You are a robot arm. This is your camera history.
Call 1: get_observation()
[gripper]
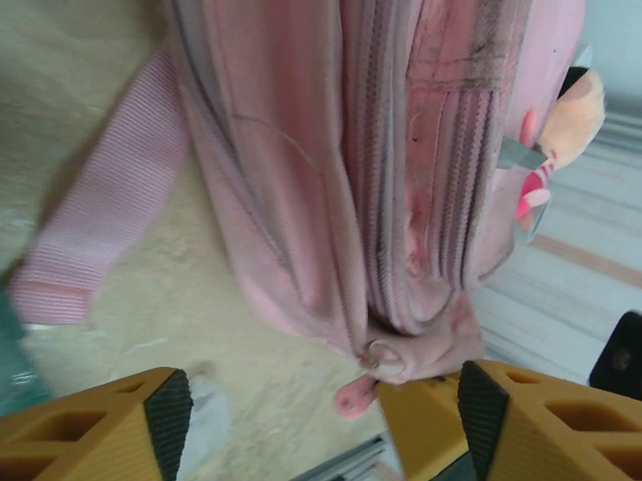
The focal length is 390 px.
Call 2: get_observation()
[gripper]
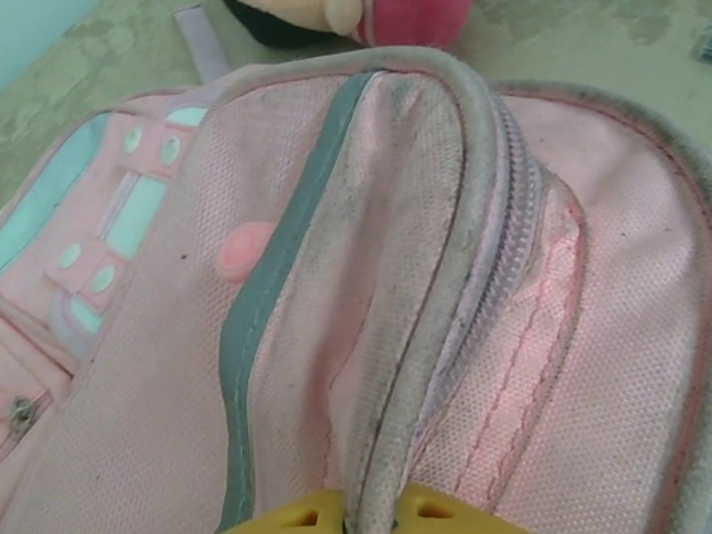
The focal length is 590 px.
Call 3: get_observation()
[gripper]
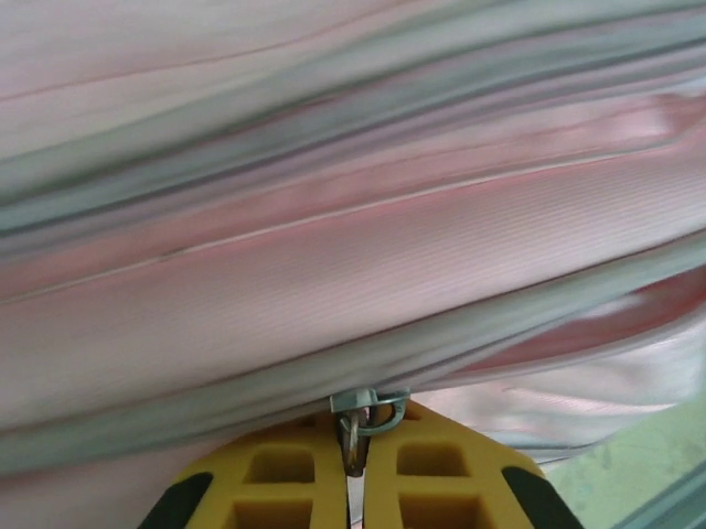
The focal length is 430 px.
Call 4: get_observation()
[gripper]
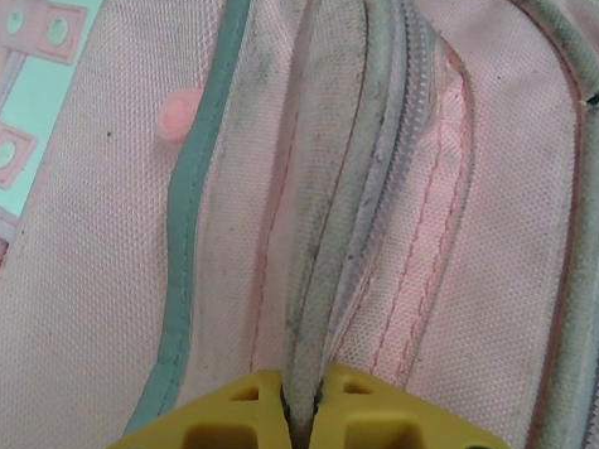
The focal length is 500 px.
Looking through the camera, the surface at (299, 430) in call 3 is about 3.0 inches away.
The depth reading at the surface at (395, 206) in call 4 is 4.1 inches.
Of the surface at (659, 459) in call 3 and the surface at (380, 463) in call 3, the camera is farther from the surface at (659, 459) in call 3.
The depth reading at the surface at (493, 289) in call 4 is 4.2 inches.
